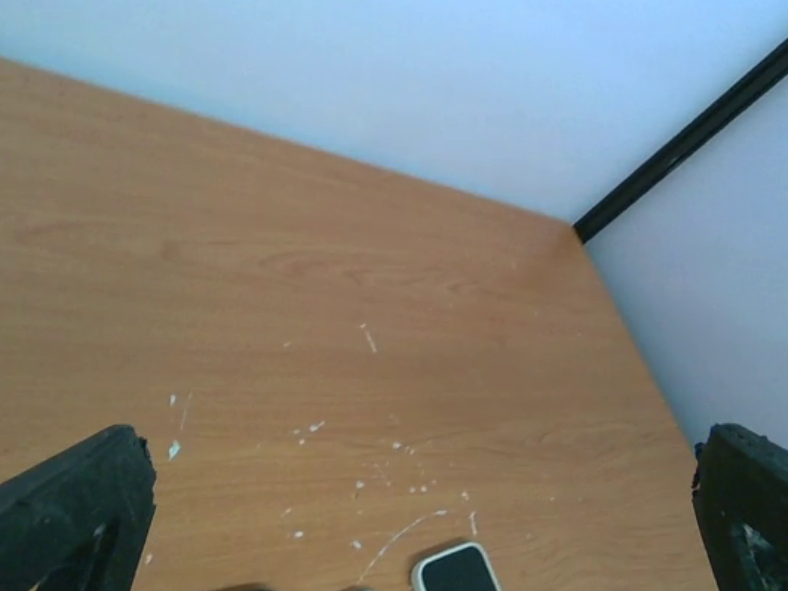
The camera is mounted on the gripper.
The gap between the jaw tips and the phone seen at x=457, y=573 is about 17.0 inches.
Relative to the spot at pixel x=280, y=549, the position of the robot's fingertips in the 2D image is higher.
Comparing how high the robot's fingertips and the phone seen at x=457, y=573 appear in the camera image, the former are higher.
